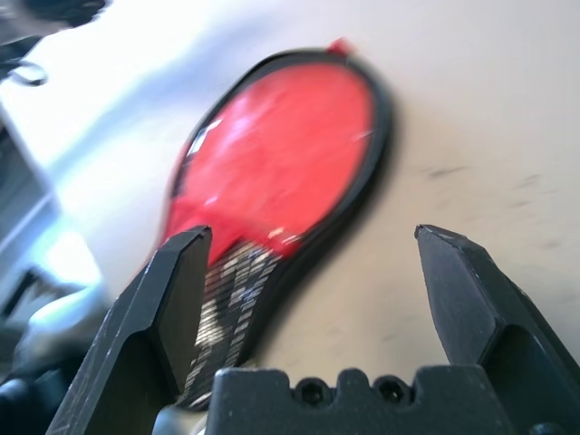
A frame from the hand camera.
Checking: how far is point [466, 274] from my camera right now, in centimetres? Number only.
Answer: 8.8
the depth at point [466, 289], in centimetres? Number only.
Answer: 8.7
How far back from the lens is point [159, 267], in centimetres? Number only.
Answer: 9.6
Point [202, 133] is how far from the camera, in centimetres? Number only.
Answer: 31.8
